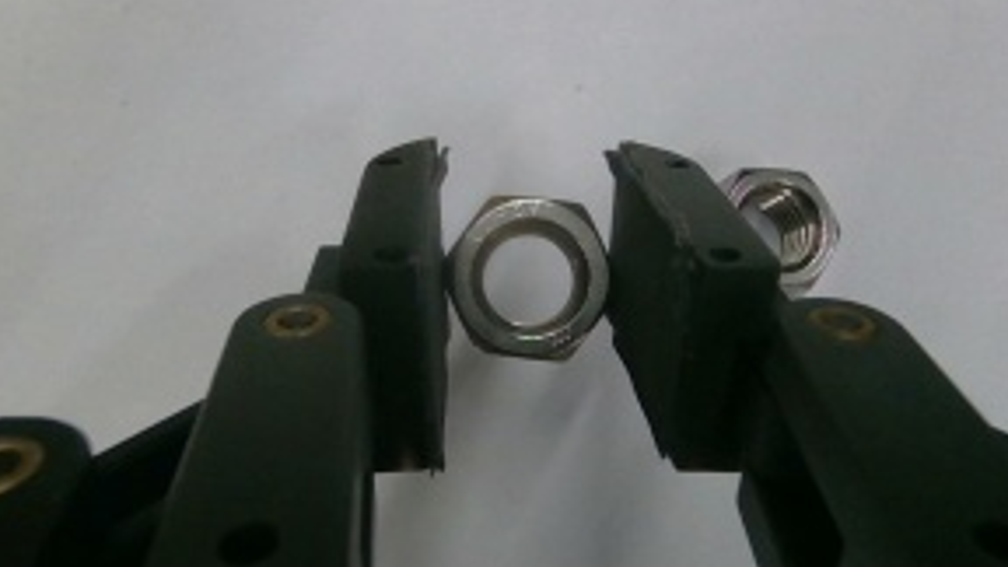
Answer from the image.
Q1. How wide does the hand have to open to take the steel hex nut near column 463, row 281?
A1. Approximately 0.019 metres.

Q2. What depth does the camera see the steel hex nut near column 463, row 281 at?
A2. Approximately 0.094 metres.

